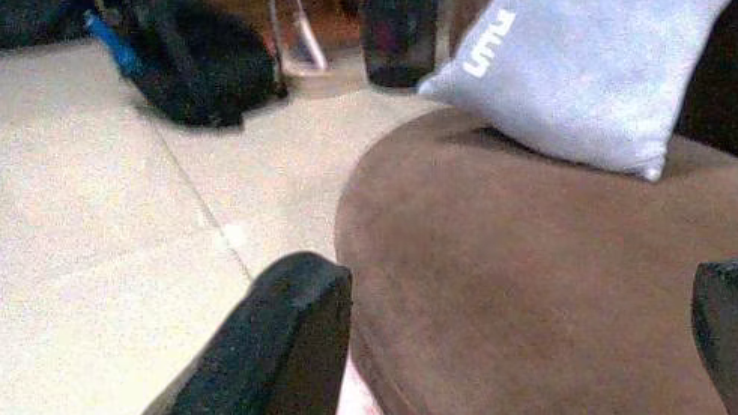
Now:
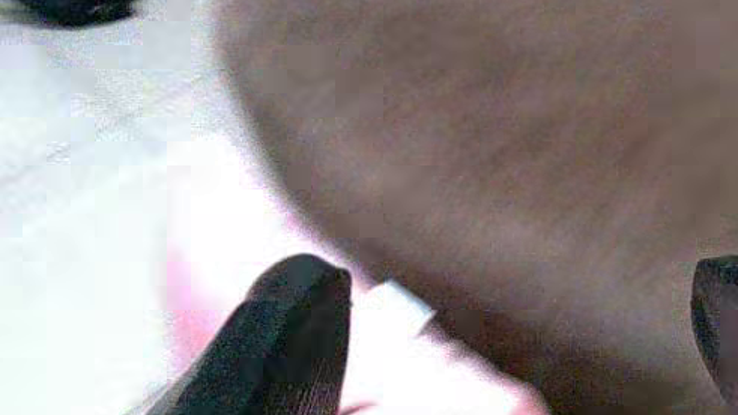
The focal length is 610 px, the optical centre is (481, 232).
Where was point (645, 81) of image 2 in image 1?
[645, 386]
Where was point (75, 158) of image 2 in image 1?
[170, 249]
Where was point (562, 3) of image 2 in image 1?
[601, 306]
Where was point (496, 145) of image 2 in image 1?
[541, 407]
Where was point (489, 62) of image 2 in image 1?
[545, 341]
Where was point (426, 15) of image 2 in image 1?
[507, 288]
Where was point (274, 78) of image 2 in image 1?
[391, 299]
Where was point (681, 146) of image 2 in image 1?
out of view
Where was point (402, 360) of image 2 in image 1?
out of view
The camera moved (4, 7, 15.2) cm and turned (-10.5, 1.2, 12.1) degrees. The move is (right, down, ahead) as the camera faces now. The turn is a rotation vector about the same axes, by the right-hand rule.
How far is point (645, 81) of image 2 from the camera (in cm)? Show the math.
In image 1: (645, 386)
Lens distortion: small
Corrected for the turn = (645, 386) rotated by (10.5, -1.2, -12.1) degrees = (644, 236)
Shift in y = 236 - 81 = 155 px
Pixels from centre = 236 - 232 = 4 px
Depth = (focal length * move down - pixels from centre * move ahead) / shift = (610 * 7 - 4 * 15.2) / 155 = (4270 - 60.8) / 155 = 4209.2 / 155 = 27.2 cm
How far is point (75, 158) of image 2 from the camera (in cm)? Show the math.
In image 1: (170, 249)
Lens distortion: small
Corrected for the turn = (170, 249) rotated by (10.5, -1.2, -12.1) degrees = (152, 204)
Shift in x = 152 - 75 = 77 px
Pixels from centre = 152 - 481 = -329 px
Depth = (focal length * move right - pixels from centre * move ahead) / shift = (610 * 4 - (-329) * 15.2) / 77 = (2440 - (-5000.8)) / 77 = 7440.8 / 77 = 96.6 cm
